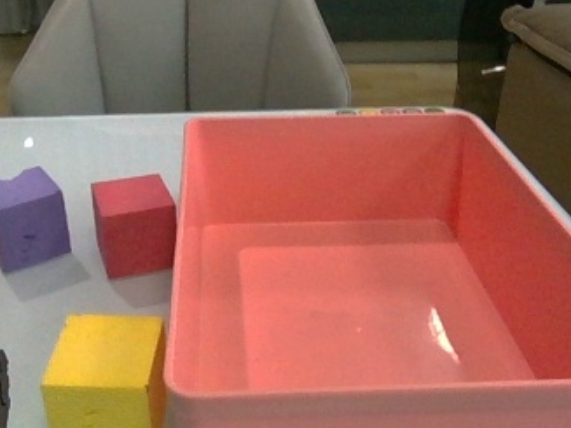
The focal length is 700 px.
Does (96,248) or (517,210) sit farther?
(96,248)

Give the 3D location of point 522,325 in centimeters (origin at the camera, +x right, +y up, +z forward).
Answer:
(16.3, -7.7, 49.9)

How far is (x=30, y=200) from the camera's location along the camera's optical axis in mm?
544

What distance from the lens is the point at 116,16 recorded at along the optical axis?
3.363 feet

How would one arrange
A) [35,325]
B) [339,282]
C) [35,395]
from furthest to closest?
[339,282] > [35,325] > [35,395]

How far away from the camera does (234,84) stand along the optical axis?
1.049 meters

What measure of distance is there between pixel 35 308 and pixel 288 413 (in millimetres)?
283

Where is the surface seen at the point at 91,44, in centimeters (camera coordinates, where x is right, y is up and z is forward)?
(-29.1, 25.5, 102.0)

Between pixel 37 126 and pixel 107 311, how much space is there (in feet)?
1.281

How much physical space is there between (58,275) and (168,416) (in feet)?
0.654

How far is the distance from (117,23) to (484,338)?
74.9cm

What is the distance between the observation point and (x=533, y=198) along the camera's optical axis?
489 millimetres

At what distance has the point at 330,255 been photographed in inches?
23.51

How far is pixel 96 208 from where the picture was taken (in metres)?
0.551

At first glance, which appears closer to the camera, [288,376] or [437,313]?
[288,376]

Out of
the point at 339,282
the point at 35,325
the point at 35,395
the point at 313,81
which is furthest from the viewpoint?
the point at 313,81

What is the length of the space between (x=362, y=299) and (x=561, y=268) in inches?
5.97

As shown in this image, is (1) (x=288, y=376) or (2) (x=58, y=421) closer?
(2) (x=58, y=421)

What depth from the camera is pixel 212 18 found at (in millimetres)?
1041

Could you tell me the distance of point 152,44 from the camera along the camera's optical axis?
104.6cm

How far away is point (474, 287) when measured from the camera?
565 mm

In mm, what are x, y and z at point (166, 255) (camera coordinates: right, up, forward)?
(-98, -34, 564)

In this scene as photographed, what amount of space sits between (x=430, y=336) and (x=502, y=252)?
0.278 feet
